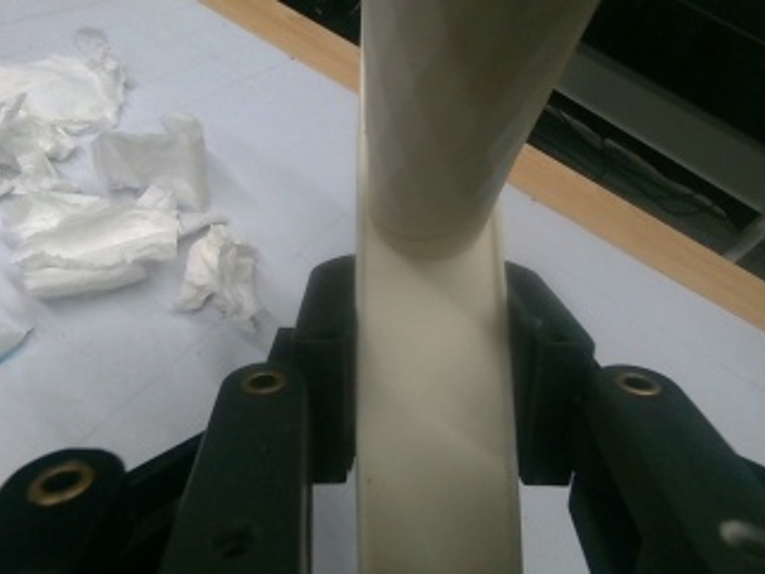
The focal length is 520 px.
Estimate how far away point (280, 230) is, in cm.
26.4
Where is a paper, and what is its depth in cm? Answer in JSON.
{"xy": [139, 161], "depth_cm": 24.6}
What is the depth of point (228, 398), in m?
0.069
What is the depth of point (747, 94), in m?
1.289
